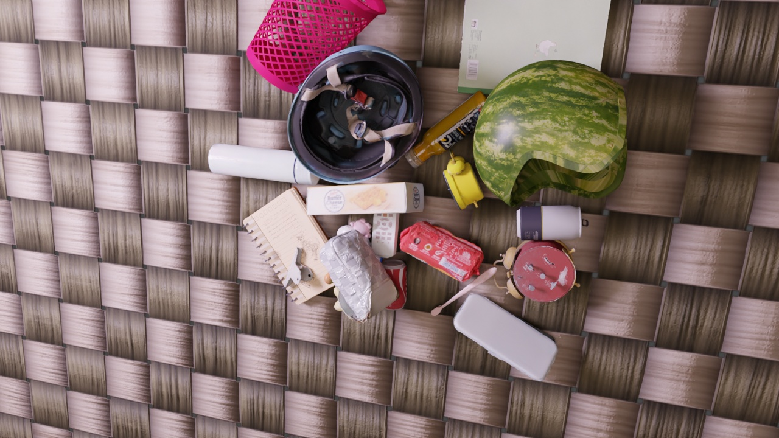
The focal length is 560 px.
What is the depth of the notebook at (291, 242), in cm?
119.5
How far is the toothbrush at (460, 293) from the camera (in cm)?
112.5
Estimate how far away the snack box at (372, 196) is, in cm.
108.5
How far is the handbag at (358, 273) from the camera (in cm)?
110.2
